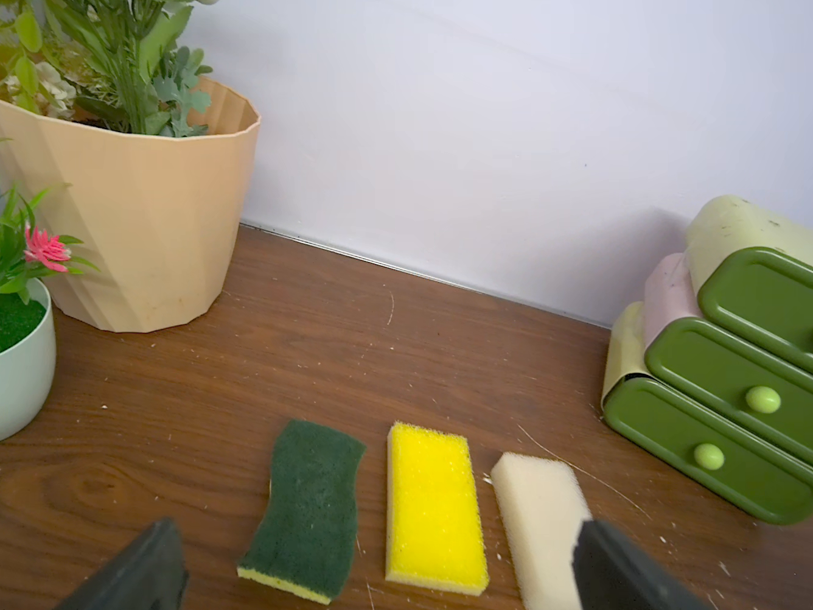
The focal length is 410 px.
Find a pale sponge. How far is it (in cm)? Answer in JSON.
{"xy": [535, 486], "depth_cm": 34.3}
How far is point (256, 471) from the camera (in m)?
0.31
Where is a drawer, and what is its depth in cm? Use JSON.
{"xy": [762, 479], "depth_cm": 40.4}
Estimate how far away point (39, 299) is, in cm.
27.7
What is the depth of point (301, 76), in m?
0.50
